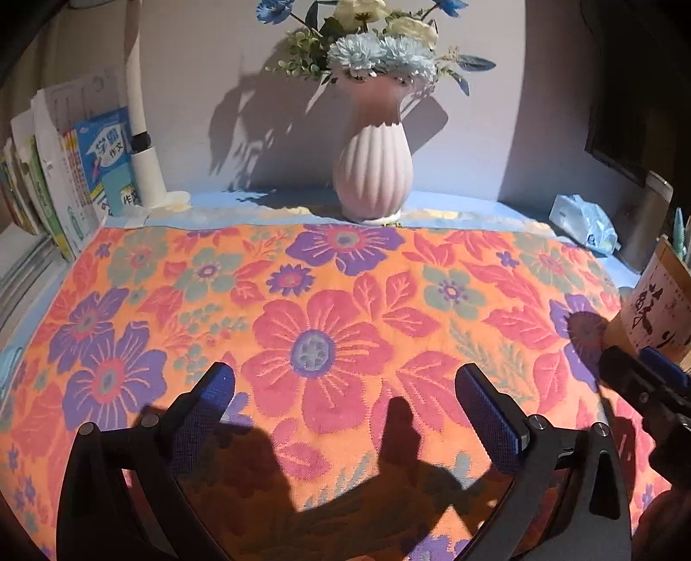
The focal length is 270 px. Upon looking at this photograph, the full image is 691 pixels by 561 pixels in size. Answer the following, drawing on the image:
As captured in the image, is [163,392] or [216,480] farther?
[163,392]

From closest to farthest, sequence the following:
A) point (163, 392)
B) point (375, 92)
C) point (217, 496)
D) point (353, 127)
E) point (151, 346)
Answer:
point (217, 496), point (163, 392), point (151, 346), point (375, 92), point (353, 127)

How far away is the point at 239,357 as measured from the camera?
16.3cm

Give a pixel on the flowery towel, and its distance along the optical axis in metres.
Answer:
(328, 319), 0.189 metres

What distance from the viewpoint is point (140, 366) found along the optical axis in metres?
0.15

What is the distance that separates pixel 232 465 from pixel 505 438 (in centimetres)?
12.8

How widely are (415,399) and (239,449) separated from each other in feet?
0.34

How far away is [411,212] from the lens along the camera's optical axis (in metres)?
0.34

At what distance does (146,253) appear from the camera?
0.25 meters

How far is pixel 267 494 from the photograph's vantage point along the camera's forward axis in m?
0.10

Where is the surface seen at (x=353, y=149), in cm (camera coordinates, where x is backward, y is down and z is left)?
(-24.7, -14.5, -1.2)

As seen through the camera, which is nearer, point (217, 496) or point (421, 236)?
point (217, 496)

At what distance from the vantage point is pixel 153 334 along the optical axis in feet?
0.56

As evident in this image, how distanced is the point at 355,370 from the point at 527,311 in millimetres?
163

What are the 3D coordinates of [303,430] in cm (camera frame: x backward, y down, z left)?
(-12.8, 7.7, 2.1)

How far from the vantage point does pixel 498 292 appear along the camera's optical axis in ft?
0.70

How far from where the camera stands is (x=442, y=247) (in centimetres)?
26.4

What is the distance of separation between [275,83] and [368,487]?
0.46 metres
